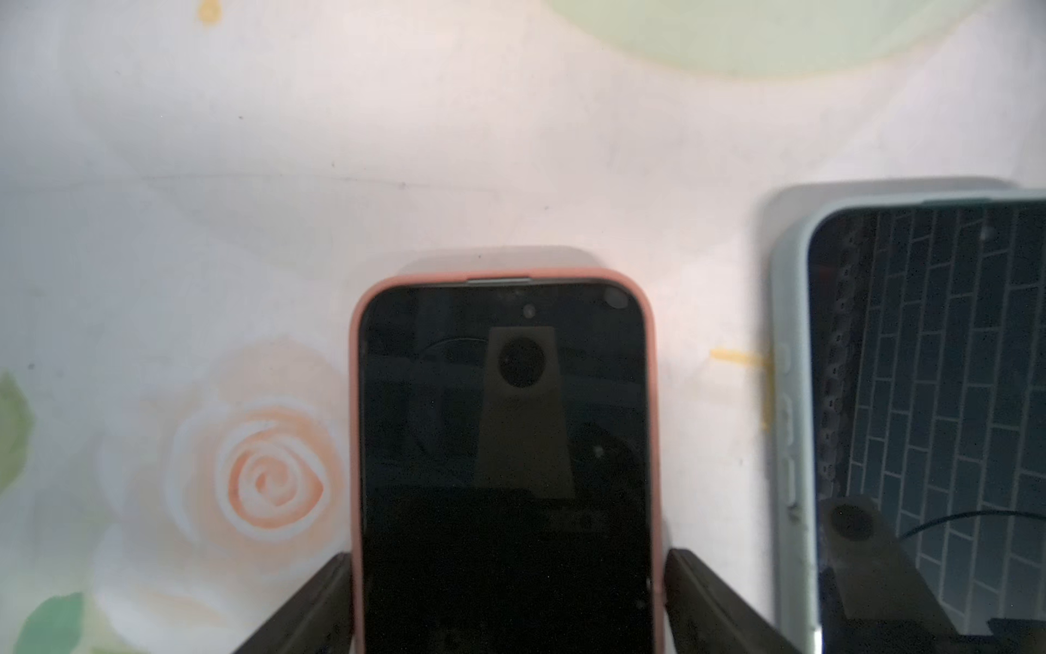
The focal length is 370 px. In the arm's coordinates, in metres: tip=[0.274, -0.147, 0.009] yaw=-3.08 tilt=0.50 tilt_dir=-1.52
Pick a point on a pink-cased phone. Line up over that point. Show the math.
Pink-cased phone: at (659, 630)
Going straight down, the gripper lands at: (510, 558)
Gap right in the picture ≈ 0.035 m
Gap up in the picture ≈ -0.012 m
Picture right, in the arm's axes = (cos(yaw), sin(yaw)) = (cos(-3.08), sin(-3.08)) = (-0.998, -0.062)
Picture up, in the arm's axes = (-sin(yaw), cos(yaw)) = (0.062, -0.998)
Move = gap right × picture right + gap up × picture up = 0.035 × (-0.998, -0.062) + (-0.012) × (0.062, -0.998) = (-0.036, 0.010) m
Goal = tip + move = (0.274, -0.147) + (-0.036, 0.010) = (0.238, -0.137) m
Length of the move = √((-0.036)² + 0.010²) = 0.037 m
Already lined up (within 0.02 m)? 0.037 ≥ 0.02, so no
